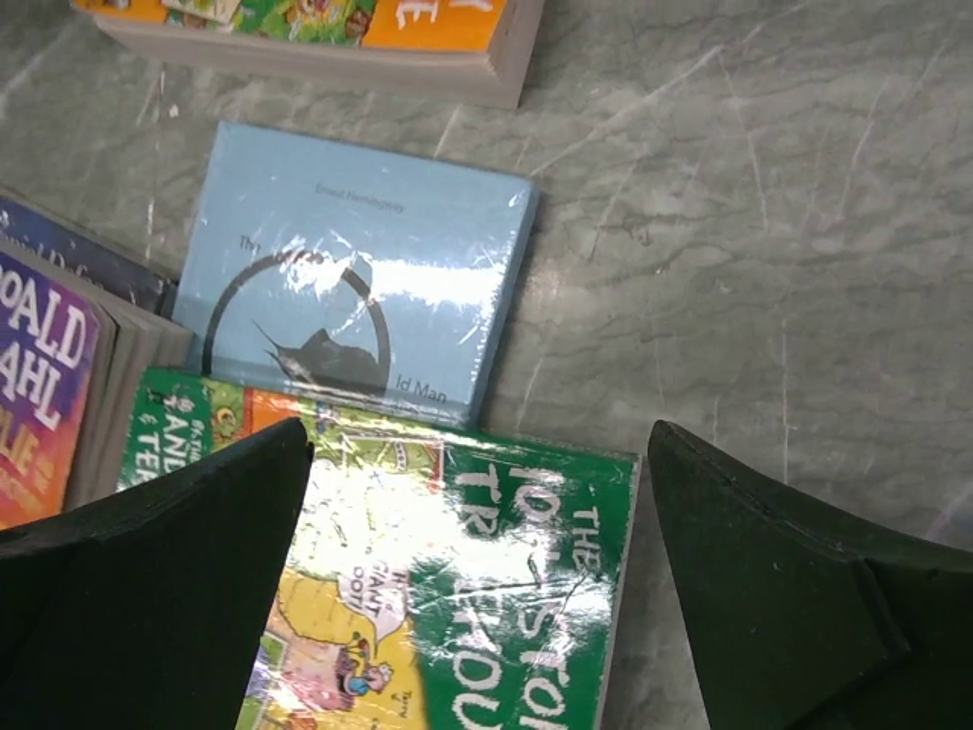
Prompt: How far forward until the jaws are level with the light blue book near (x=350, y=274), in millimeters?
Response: 99

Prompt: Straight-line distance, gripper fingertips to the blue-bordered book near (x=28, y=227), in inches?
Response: 10.8

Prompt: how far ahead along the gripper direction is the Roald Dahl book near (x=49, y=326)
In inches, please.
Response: 3.5

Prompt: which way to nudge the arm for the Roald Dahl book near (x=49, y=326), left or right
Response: left

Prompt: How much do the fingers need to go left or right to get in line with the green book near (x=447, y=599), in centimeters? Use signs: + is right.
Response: -1.1

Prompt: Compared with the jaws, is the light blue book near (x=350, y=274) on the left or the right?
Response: left

